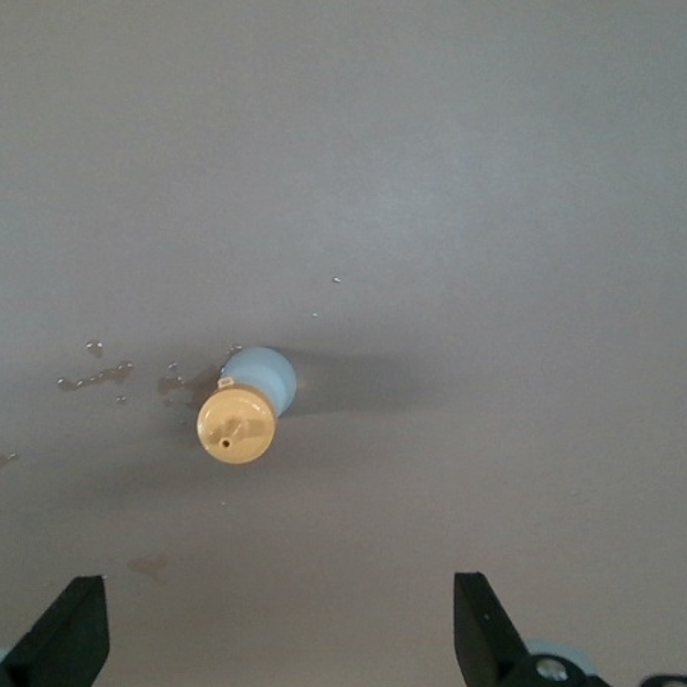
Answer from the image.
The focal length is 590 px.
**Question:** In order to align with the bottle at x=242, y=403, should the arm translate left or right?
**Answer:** Hmm, left.

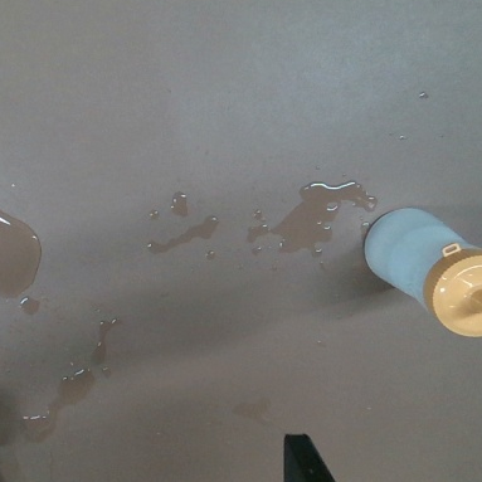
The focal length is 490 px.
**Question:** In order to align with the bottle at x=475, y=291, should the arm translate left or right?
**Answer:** Hmm, right.

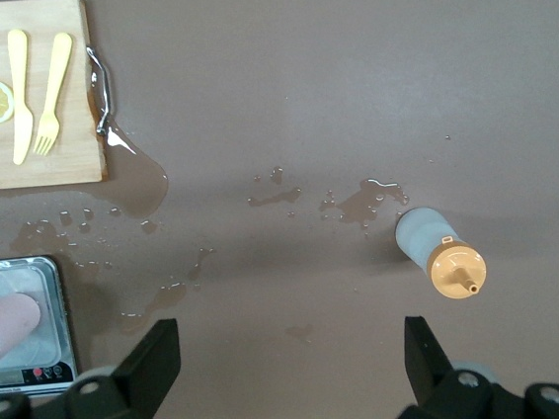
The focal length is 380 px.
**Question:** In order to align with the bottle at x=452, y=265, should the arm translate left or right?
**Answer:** Hmm, right.

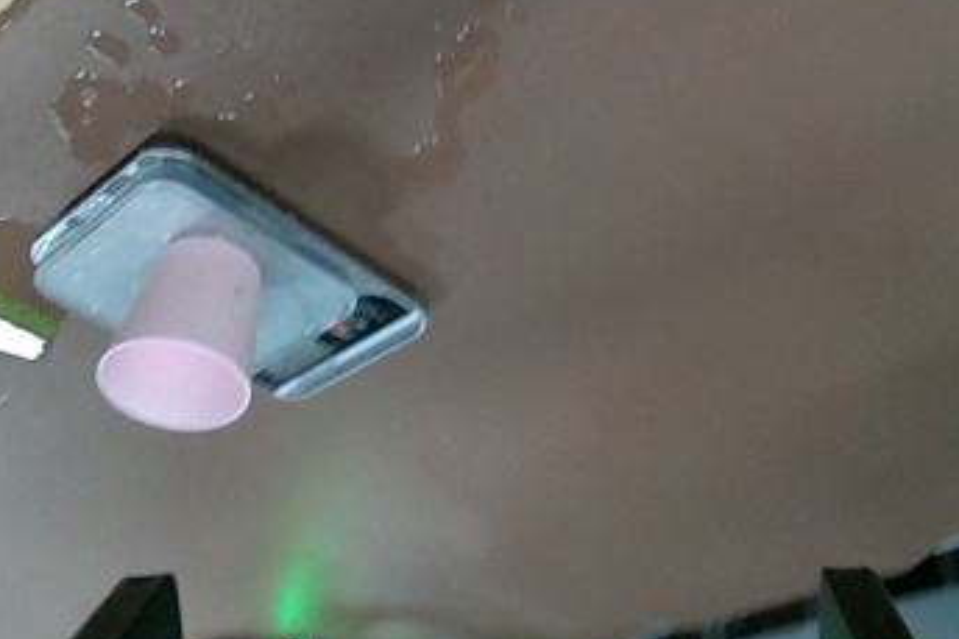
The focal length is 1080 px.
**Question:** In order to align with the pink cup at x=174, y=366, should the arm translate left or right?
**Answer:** Hmm, left.

